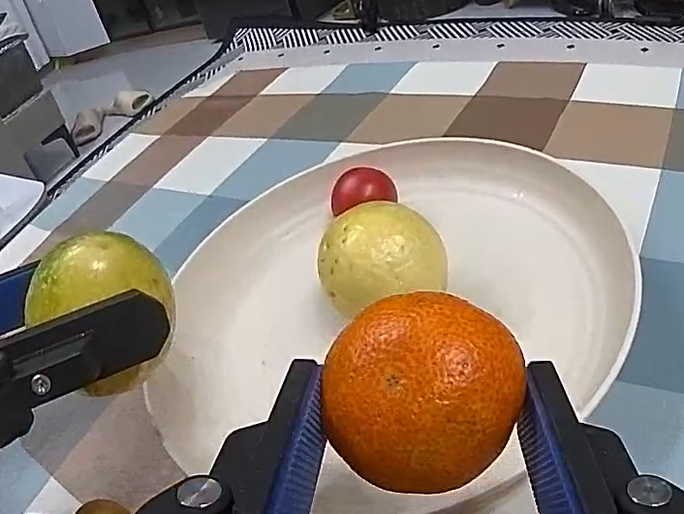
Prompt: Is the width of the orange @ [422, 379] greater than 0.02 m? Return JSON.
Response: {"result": true}

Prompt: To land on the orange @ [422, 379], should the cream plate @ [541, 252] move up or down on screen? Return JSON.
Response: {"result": "down"}

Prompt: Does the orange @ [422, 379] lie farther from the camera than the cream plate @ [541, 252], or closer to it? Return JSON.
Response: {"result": "closer"}

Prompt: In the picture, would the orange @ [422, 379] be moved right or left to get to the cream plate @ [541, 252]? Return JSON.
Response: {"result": "right"}

